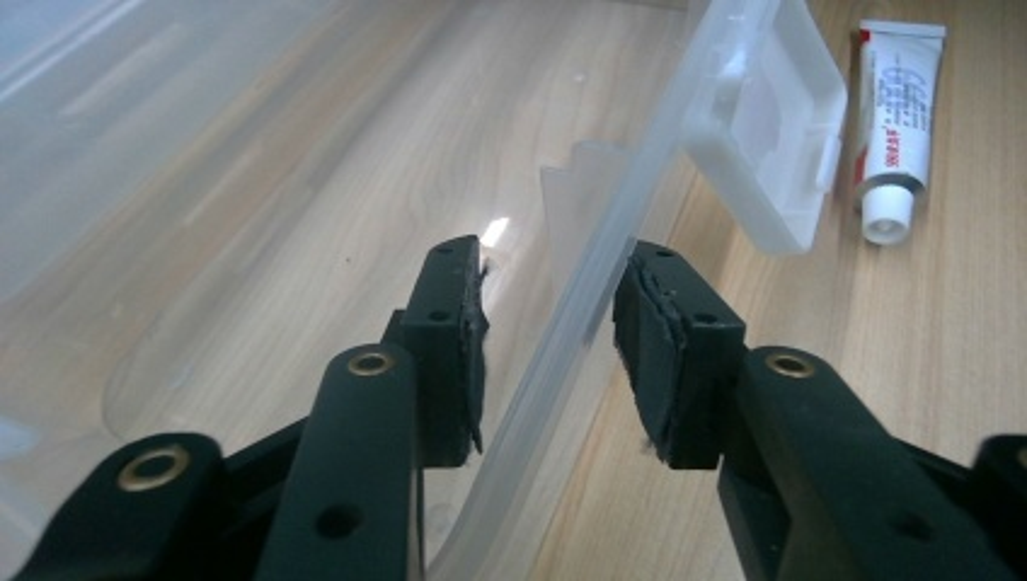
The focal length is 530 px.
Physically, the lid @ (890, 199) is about 2.0 cm in length.
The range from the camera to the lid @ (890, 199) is 18.2 cm.
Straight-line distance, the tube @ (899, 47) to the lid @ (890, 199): 9.8 cm.
